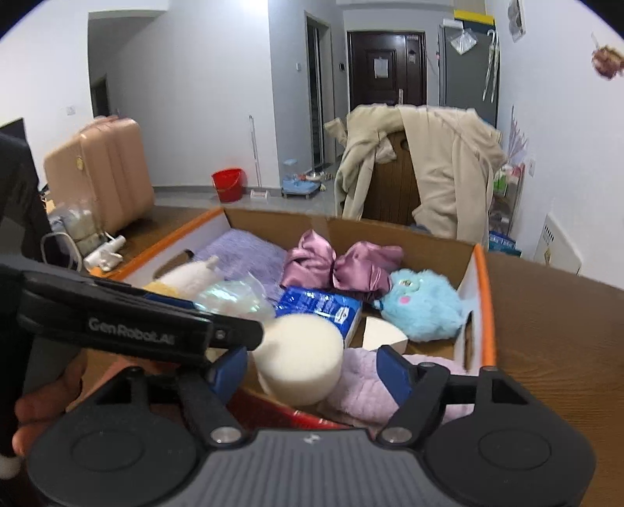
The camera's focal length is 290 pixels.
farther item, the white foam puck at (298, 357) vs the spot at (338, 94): the spot at (338, 94)
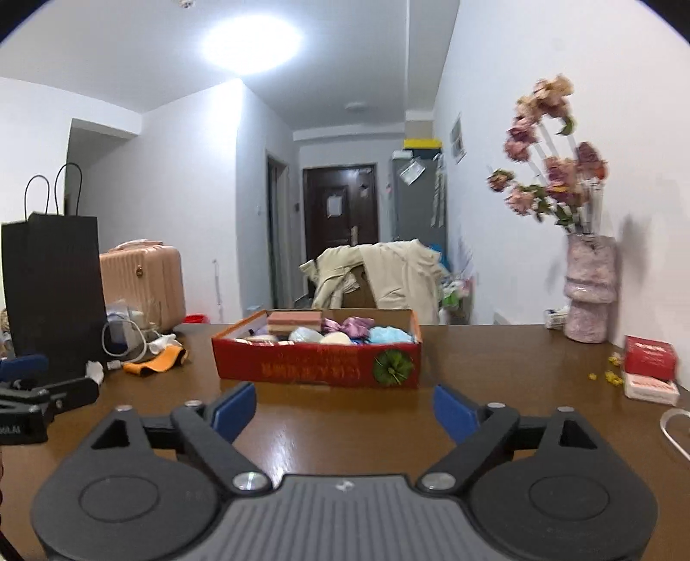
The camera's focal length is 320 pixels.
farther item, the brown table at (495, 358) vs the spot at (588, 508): the brown table at (495, 358)
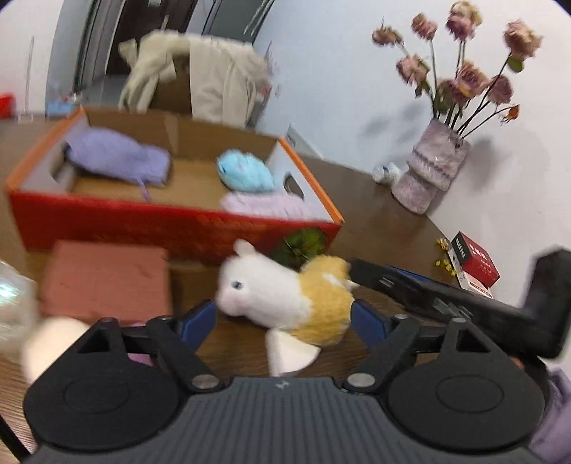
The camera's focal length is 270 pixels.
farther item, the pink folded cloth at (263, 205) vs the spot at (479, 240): the spot at (479, 240)
